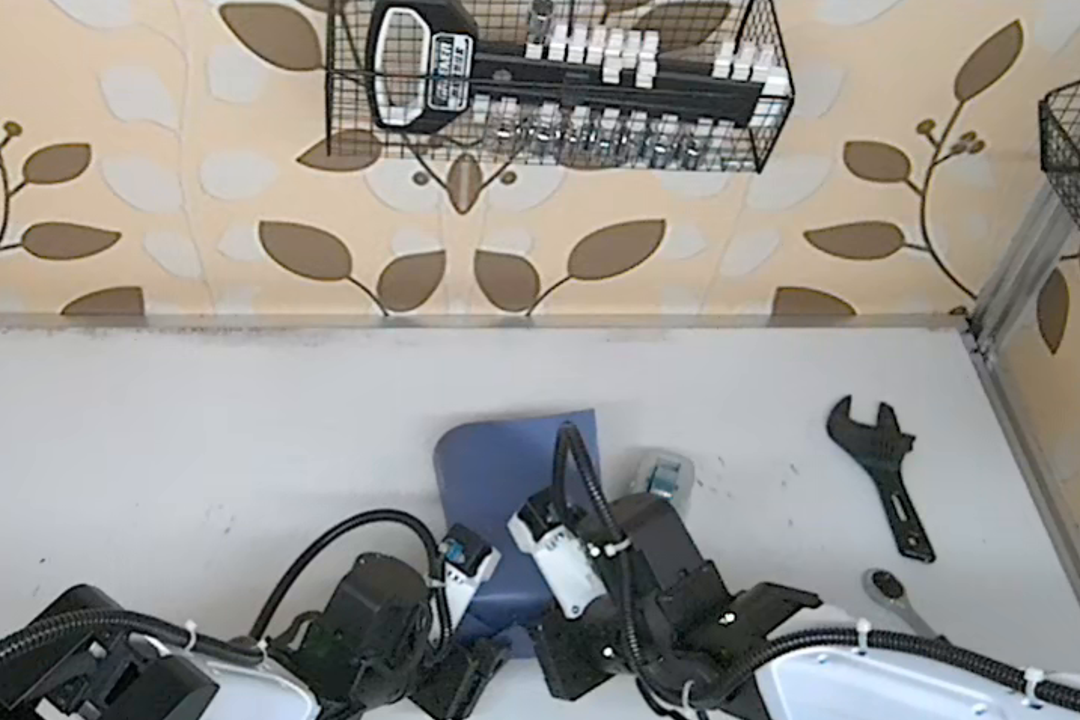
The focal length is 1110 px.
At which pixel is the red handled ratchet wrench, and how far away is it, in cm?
(878, 582), 100.3 cm
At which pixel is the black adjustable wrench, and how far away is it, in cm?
(881, 445), 110.7 cm
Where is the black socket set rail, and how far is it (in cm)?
(430, 64), 85.1 cm
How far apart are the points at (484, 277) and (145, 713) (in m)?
0.80
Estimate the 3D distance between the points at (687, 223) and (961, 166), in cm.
26.7
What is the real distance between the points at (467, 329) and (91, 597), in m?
0.76
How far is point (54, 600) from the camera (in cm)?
55.3
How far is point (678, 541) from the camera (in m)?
0.71
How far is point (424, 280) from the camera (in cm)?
122.2
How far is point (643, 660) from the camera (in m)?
0.70
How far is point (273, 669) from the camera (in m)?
0.70
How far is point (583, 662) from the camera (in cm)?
80.6
